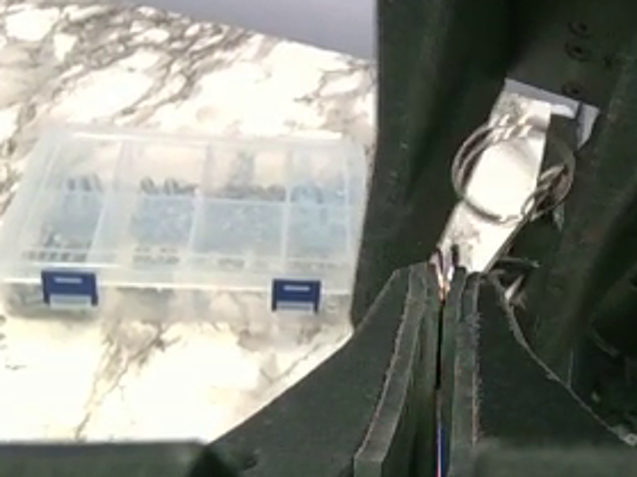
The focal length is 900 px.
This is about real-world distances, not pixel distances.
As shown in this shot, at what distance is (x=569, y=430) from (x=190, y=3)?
806mm

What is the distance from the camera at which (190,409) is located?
1.606 ft

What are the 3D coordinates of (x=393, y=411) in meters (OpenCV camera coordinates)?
(0.007, 0.017, 0.087)

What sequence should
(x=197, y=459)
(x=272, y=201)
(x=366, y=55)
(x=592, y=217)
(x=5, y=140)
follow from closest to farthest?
1. (x=197, y=459)
2. (x=592, y=217)
3. (x=272, y=201)
4. (x=5, y=140)
5. (x=366, y=55)

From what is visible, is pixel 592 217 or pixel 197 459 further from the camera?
pixel 592 217

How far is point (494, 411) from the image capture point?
8.6 cm

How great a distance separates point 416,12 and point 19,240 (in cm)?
40.1

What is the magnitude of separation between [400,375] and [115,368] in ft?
1.406

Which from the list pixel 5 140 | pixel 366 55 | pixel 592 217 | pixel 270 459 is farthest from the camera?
pixel 366 55

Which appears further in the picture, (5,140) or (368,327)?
(5,140)

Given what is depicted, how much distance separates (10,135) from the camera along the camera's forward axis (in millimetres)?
659

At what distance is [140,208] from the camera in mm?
552

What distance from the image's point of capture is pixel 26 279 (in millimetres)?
508

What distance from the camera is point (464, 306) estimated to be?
0.123 metres

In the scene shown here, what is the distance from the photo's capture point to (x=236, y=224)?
1.788ft

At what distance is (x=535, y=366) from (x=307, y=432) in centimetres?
2.9

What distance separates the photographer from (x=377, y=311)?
0.122 metres

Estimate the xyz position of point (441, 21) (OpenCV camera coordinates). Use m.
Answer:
(0.023, -0.040, 0.162)

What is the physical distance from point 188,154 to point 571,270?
449mm

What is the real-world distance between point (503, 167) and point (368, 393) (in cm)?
60.0

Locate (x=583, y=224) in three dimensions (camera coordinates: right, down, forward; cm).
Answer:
(4.9, -0.2, 16.1)

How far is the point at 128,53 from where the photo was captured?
29.75 inches

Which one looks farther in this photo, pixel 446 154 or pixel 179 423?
pixel 179 423
